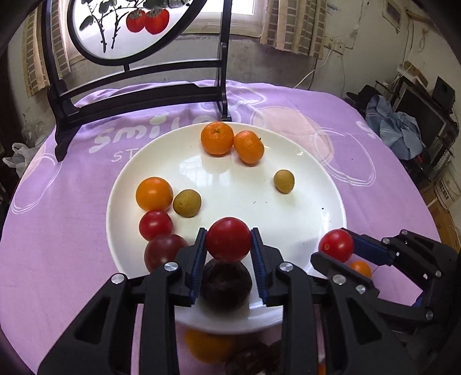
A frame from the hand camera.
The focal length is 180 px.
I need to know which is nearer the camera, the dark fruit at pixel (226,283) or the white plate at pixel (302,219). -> the dark fruit
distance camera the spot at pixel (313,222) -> 184 millimetres
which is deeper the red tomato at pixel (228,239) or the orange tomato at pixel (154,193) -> the orange tomato
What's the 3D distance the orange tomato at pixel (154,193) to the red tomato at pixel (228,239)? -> 92 millimetres
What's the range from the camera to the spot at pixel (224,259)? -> 109 millimetres
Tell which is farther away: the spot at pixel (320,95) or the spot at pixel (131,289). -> the spot at pixel (320,95)
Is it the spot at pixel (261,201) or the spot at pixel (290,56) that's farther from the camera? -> the spot at pixel (290,56)
